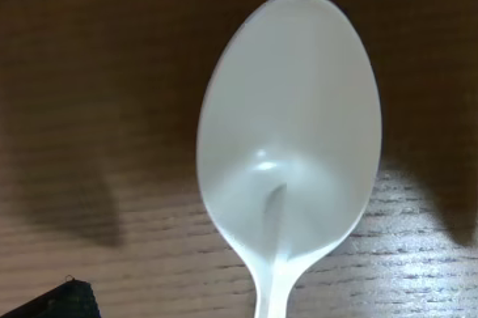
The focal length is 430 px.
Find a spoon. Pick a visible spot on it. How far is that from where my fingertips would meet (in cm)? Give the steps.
Where the fingertips would meet: pixel (285, 305), depth ~ 9.5 cm
Spoon: pixel (288, 136), depth ~ 9.3 cm
Ahead = object depth - fingertip depth = 9.3 - 9.5 = -0.2 cm
Right of the fingertips ~ 0.1 cm
Down from the fingertips ~ -3.8 cm
Straight-line distance = sqrt(ahead**2 + right**2 + down**2) = sqrt((-0.2)**2 + 0.1**2 + (-3.8)**2) = 3.8 cm
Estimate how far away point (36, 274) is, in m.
0.114
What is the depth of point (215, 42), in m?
0.090
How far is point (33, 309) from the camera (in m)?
0.077
